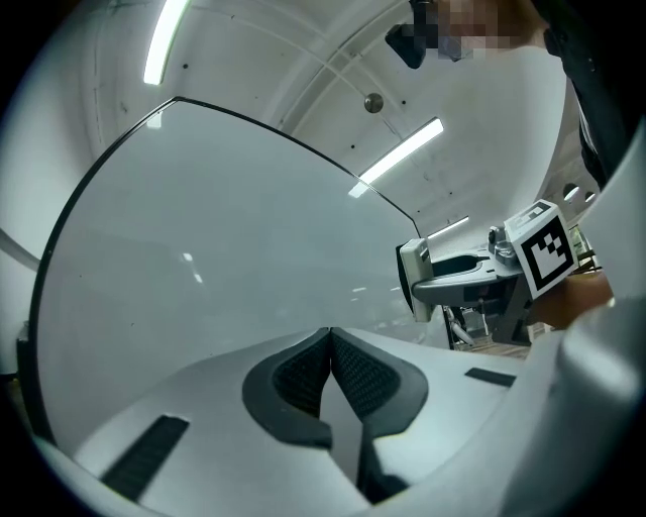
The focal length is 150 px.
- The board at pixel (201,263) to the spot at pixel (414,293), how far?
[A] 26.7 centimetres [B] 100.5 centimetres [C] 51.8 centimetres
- [A]
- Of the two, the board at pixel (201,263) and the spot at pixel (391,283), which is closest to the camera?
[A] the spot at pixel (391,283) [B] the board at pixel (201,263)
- [B]
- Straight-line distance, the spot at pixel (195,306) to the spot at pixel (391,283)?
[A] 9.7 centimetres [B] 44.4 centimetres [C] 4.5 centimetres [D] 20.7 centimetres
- [B]
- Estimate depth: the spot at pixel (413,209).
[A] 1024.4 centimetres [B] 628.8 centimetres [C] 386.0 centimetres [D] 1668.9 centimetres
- [C]
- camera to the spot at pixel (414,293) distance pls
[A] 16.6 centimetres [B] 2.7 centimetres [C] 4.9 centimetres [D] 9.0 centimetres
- [A]
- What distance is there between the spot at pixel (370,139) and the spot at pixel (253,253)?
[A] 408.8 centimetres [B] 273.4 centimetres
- [B]
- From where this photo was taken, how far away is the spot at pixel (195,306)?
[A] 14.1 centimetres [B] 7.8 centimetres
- [A]
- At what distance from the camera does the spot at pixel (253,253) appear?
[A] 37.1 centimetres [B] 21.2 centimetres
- [B]
